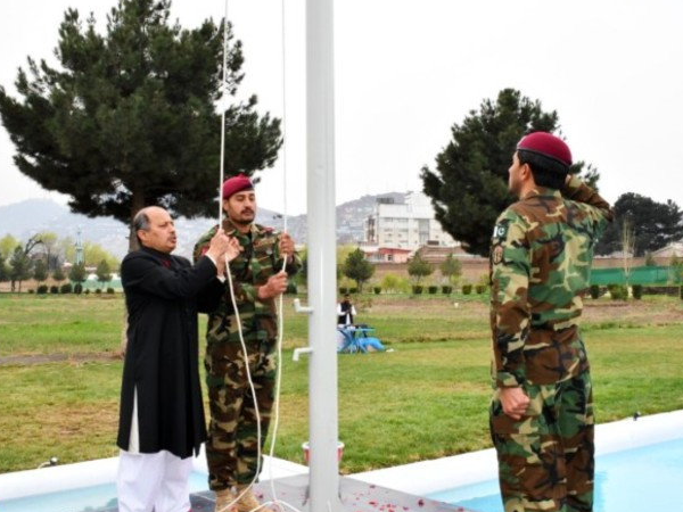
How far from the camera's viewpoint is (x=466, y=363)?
460 inches

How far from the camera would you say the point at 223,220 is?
10.7ft

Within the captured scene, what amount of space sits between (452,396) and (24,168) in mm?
7431

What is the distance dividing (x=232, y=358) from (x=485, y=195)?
53.2ft

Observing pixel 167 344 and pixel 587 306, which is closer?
pixel 167 344

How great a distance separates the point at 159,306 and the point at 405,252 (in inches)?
1392

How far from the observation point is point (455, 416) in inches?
282

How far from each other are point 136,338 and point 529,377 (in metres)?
1.31

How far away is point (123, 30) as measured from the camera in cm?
1187

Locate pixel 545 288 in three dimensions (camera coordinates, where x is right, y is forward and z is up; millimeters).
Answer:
(572, 2251, -91)

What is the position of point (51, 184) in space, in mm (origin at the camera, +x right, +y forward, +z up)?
(-4351, 12024, 1068)

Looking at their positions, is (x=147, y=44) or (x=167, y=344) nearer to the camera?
(x=167, y=344)

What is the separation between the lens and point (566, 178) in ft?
7.89

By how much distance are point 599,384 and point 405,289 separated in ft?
39.3

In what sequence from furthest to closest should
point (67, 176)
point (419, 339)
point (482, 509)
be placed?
point (419, 339) > point (67, 176) > point (482, 509)

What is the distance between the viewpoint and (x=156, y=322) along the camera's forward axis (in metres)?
2.71

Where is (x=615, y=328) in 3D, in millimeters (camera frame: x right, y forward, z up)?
(6059, 17809, -1600)

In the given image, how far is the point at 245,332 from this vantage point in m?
3.12

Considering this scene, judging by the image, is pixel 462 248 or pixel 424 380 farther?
pixel 462 248

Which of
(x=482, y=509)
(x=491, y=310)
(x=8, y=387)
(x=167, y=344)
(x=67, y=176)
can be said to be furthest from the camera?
(x=67, y=176)

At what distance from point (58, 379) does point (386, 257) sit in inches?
865

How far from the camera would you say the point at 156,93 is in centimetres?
1141

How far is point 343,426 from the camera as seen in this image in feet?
22.5
